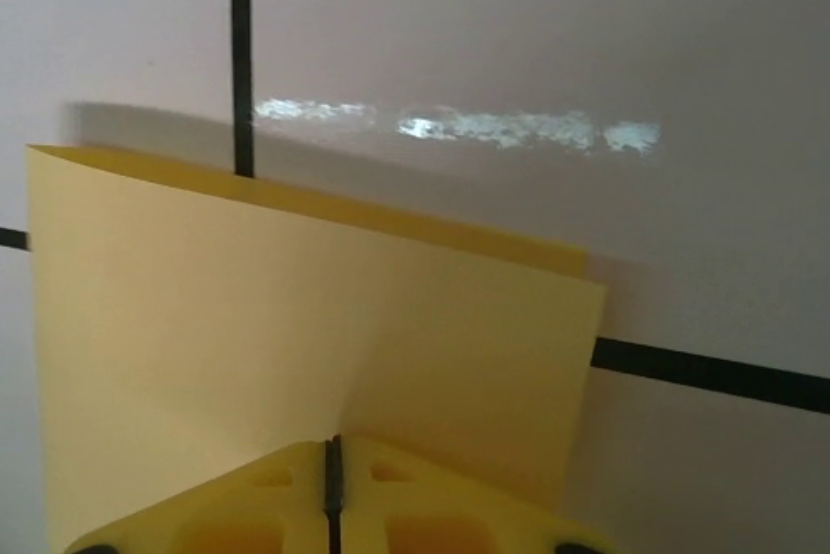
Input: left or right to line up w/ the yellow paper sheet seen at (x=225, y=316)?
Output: left
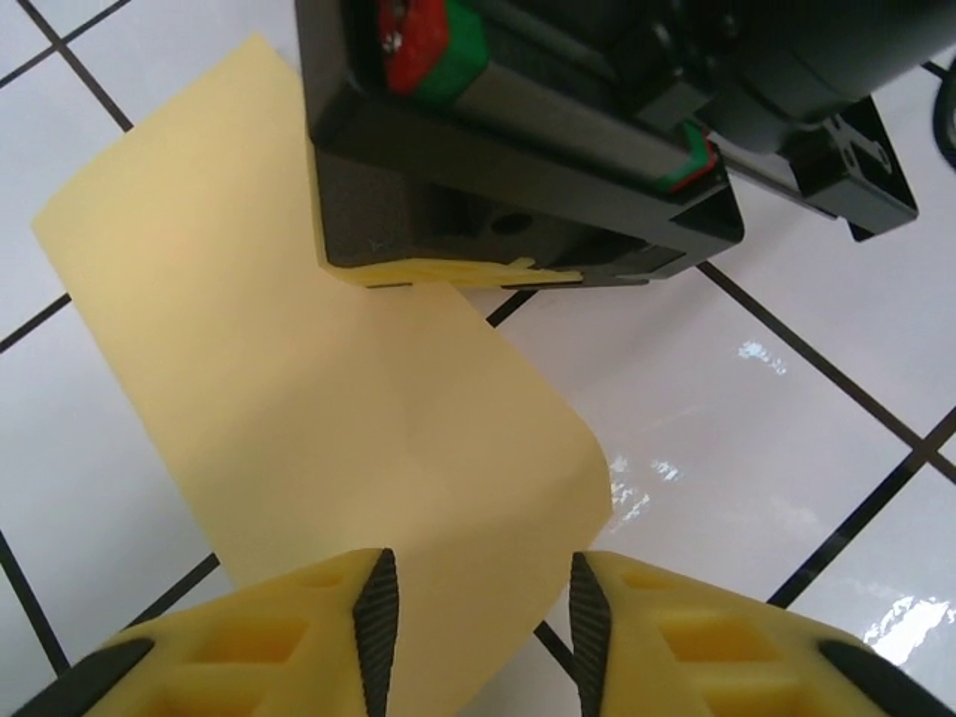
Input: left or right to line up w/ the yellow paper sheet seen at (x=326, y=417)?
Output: left
